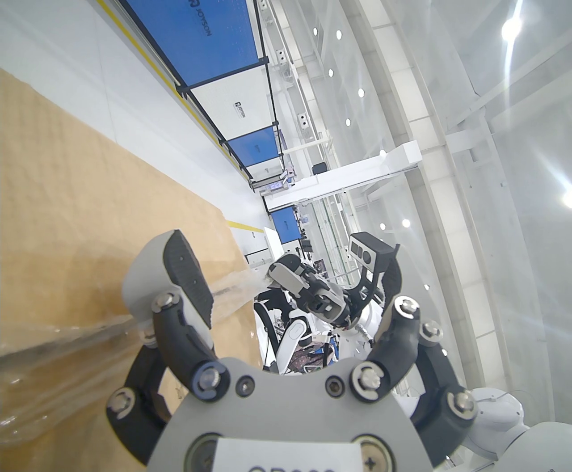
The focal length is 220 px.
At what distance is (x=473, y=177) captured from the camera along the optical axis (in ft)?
23.211

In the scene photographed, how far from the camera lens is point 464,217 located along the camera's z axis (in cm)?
699.8

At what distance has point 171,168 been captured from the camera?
182.6 cm

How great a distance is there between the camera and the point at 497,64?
16.711ft

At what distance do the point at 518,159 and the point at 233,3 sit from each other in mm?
8037

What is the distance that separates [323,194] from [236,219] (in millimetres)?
4733

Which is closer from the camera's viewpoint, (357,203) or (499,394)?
(499,394)

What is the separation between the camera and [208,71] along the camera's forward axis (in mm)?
2333

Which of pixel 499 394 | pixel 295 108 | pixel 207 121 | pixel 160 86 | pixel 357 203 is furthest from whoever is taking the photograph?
pixel 357 203

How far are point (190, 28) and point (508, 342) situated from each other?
1044.6 centimetres

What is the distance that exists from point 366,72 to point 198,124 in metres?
7.753

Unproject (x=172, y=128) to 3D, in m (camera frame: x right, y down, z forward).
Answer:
(-1.171, -1.055, 2.036)

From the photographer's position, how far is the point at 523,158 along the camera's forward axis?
548.8 cm

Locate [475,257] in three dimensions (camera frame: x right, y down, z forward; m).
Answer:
(6.114, 0.723, 6.898)

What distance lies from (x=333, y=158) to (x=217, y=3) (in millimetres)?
7579

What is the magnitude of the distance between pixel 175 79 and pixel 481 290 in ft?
31.309

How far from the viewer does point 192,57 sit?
2.106 meters

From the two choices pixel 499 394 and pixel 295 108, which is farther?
pixel 295 108

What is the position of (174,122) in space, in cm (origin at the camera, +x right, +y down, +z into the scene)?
(-120.2, -115.8, 212.6)

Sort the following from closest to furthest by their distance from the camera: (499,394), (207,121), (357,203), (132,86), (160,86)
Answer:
(499,394), (132,86), (160,86), (207,121), (357,203)

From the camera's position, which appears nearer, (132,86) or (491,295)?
(132,86)

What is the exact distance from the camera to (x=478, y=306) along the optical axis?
6.764 meters

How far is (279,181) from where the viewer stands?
6459 millimetres
